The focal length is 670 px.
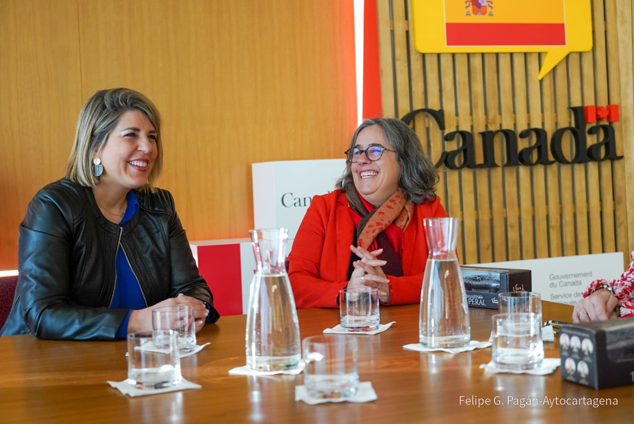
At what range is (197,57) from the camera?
502 cm

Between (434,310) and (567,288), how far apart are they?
4.53 meters

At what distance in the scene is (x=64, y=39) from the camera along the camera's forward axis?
4.70 m

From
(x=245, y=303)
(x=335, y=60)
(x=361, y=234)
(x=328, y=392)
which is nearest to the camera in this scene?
(x=328, y=392)

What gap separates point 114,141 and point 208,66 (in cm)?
270

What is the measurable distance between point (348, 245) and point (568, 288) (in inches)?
140

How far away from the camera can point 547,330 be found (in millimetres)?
1619

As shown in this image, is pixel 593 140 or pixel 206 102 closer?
pixel 206 102

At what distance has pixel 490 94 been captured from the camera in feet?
18.6

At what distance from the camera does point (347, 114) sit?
17.9ft

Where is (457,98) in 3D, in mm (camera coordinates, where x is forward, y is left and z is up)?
(5594, -1178, 948)

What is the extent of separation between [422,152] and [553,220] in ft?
10.6

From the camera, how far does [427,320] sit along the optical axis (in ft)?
5.13

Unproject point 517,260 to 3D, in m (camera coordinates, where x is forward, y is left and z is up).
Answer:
(5.75, -1.73, -0.42)

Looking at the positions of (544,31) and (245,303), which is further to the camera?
(544,31)

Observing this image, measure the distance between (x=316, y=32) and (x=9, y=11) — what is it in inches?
87.7

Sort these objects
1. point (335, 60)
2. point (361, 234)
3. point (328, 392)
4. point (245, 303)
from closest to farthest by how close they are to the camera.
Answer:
point (328, 392) → point (361, 234) → point (245, 303) → point (335, 60)

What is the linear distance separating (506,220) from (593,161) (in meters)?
1.00

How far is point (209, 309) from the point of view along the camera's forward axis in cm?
215

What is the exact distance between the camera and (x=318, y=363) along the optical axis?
3.88ft

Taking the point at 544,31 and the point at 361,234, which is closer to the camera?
the point at 361,234

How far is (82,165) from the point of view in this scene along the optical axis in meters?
2.43

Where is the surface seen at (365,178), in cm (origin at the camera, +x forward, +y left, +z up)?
(298, -21, 15)
